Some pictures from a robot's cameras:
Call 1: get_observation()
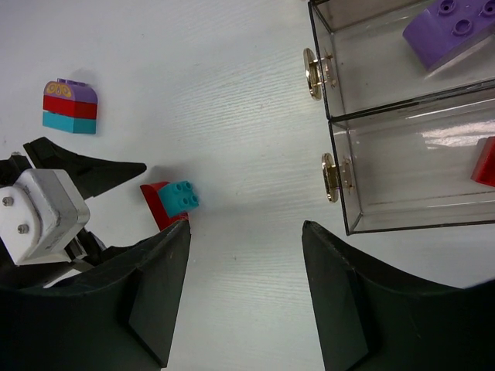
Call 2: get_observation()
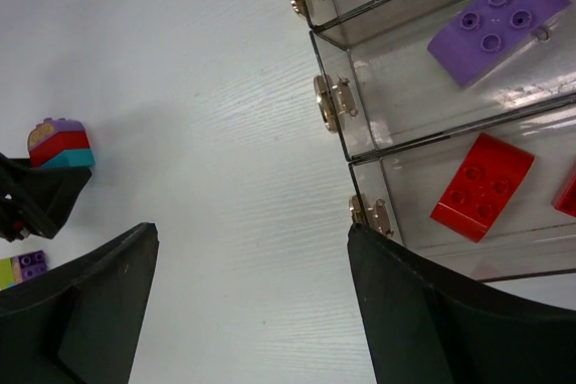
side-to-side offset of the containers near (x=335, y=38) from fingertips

right 53 mm

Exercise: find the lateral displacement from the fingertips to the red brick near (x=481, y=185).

right 133 mm

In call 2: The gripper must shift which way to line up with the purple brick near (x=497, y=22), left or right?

right

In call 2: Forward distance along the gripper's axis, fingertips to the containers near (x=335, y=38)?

152 mm

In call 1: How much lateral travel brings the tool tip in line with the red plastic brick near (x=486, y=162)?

right 164 mm

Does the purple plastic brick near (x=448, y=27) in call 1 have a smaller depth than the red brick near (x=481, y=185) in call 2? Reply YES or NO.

YES

